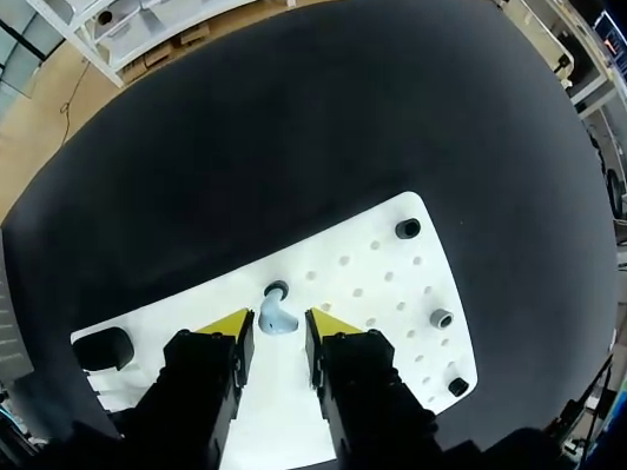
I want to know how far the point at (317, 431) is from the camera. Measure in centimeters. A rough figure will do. Around 13 cm.
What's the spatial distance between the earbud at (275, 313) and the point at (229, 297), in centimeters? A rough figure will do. They're about 5 cm apart.
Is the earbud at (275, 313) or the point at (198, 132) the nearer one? The earbud at (275, 313), I think.
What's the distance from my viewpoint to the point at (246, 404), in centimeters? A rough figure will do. The camera is 13 cm from the point at (246, 404).
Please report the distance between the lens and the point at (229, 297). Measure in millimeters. The camera is 133 mm from the point at (229, 297).
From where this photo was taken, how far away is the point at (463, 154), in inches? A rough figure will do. Somewhere near 6 in.
